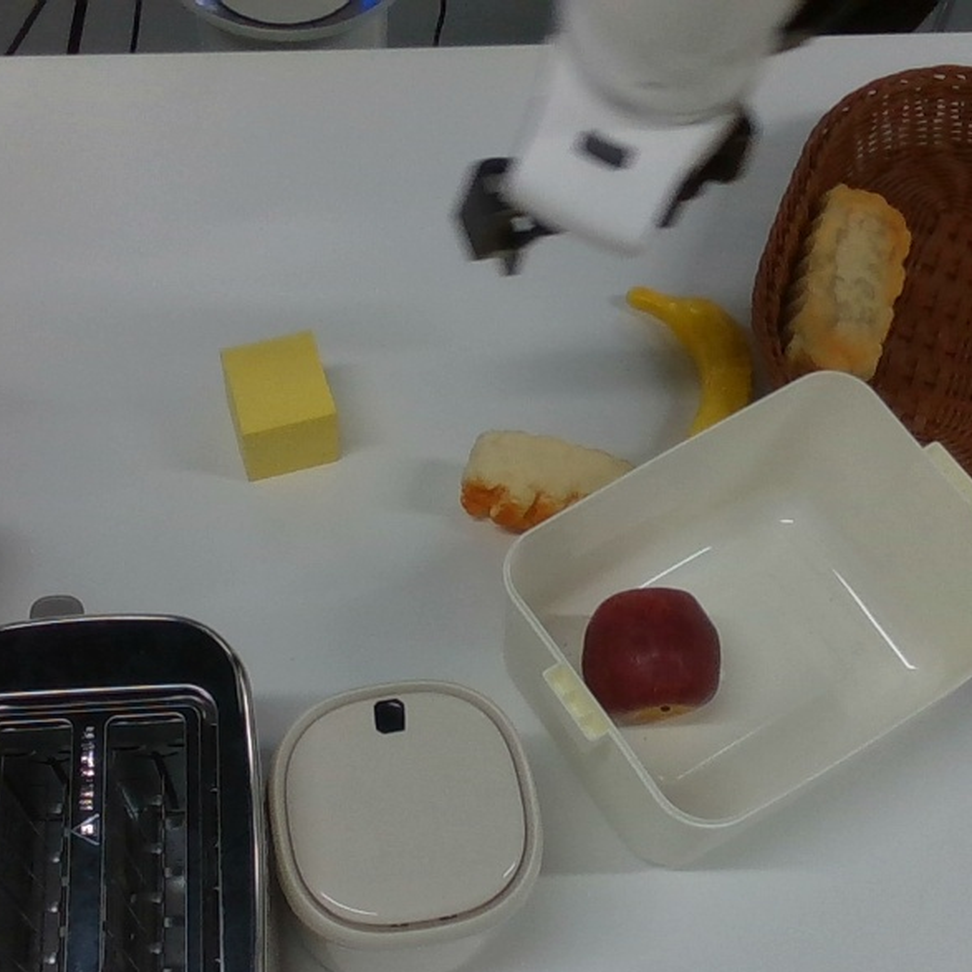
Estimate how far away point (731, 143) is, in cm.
72.7
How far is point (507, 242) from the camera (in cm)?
76.2
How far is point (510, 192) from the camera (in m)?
0.621
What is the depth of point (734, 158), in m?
0.747
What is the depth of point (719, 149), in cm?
73.5
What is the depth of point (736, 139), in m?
0.725
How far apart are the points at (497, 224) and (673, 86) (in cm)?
16.1
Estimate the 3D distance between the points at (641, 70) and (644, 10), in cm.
4.2
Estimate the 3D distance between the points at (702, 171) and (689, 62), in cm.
21.0
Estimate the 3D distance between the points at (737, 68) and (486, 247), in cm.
19.6
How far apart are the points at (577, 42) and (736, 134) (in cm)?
15.9
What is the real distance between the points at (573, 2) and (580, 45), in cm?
1.6
